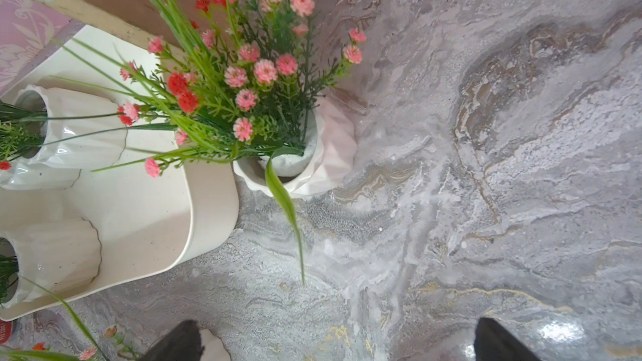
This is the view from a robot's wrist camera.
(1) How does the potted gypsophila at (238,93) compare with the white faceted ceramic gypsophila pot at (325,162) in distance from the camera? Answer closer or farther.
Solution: Closer
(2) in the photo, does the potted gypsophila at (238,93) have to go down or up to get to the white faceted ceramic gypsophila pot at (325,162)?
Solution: Down
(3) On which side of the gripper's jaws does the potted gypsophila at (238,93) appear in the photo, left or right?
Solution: Left
